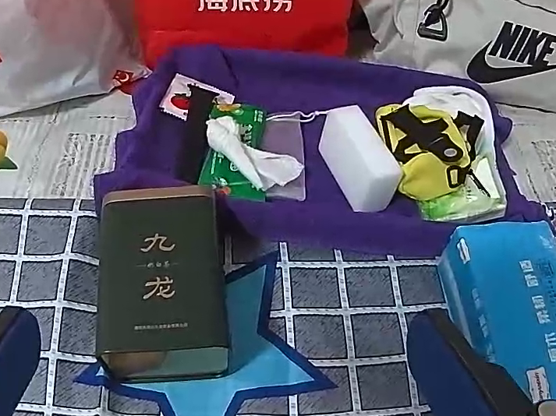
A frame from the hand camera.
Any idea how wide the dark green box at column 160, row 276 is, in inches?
3.0 inches
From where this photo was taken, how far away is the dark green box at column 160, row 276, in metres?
0.286 metres
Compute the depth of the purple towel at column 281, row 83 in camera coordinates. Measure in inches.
19.4 inches
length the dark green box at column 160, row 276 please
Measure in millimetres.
128 millimetres
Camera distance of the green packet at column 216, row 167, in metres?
0.406 metres
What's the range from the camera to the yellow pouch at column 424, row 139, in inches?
14.7 inches
